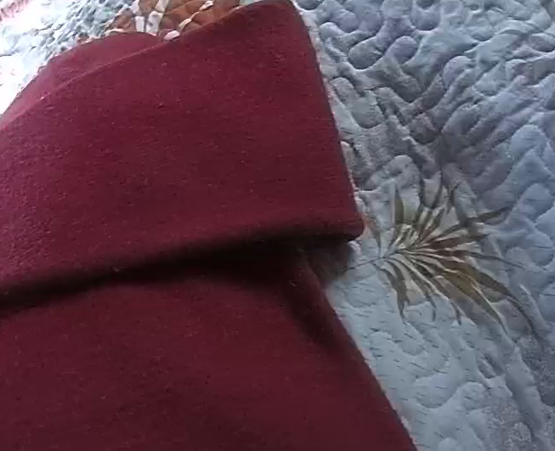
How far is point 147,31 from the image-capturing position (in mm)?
363

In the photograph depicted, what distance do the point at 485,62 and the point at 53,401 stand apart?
0.32 m

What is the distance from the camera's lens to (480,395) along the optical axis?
0.822 ft

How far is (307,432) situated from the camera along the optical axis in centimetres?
19.7

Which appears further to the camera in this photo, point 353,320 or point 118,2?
point 118,2

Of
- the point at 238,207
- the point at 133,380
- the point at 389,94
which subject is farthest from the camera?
the point at 389,94

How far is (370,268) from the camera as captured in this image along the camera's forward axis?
11.49 inches

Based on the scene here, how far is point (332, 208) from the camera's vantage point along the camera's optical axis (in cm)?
25.2

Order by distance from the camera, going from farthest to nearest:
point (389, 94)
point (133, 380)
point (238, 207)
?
point (389, 94)
point (238, 207)
point (133, 380)

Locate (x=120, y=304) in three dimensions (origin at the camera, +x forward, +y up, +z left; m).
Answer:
(0.220, -0.034, 0.069)

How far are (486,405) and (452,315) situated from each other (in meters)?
0.05

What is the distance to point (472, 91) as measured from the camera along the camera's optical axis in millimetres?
308

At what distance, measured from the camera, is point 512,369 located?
10.13 inches

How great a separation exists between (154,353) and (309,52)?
0.657 ft

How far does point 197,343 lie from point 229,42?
7.14 inches

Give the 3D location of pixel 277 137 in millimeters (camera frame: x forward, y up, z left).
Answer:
(268, 45, -2)

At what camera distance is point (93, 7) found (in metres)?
0.41

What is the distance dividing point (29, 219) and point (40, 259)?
0.98 inches

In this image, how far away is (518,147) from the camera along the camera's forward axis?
291mm

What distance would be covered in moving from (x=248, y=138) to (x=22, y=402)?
16.7cm

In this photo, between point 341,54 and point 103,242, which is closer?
point 103,242

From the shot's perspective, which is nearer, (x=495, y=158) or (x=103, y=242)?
(x=103, y=242)

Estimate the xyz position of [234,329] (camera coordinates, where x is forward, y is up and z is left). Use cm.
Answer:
(22.4, -4.5, 1.9)
